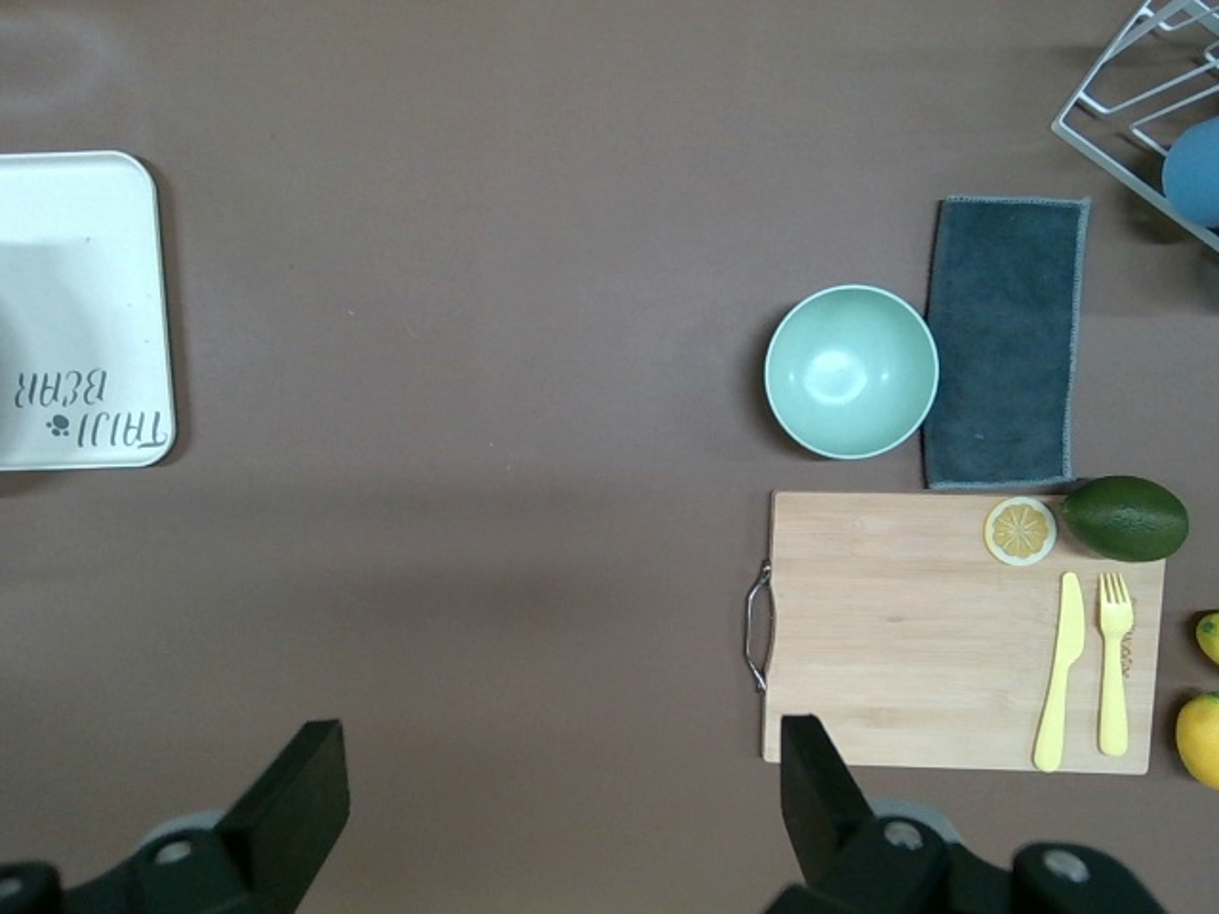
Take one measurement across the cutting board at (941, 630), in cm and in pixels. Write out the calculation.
Physical size ≈ 32.3 cm
Opposite edges: (774, 625), (1157, 638)
Size in pixels = √((1157 − 774)² + (638 − 625)²) = 383 px
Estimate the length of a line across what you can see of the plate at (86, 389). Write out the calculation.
Physical size ≈ 26.7 cm
Opposite edges: (87, 153), (87, 467)
Size in pixels = 467 − 153 = 314 px
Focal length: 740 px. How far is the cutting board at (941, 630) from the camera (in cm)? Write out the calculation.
Depth = focal length × physical size / size in pixels = 740 × 32.3 / 383 = 62.4 cm
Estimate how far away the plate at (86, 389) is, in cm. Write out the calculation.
Depth = focal length × physical size / size in pixels = 740 × 26.7 / 314 = 62.9 cm
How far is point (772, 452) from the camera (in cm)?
62.3
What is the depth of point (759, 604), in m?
0.630
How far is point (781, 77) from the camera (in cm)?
59.6
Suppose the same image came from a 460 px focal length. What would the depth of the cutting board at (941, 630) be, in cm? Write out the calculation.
Depth = focal length × physical size / size in pixels = 460 × 32.3 / 383 = 38.8 cm
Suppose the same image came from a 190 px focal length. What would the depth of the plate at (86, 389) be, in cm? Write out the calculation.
Depth = focal length × physical size / size in pixels = 190 × 26.7 / 314 = 16.2 cm
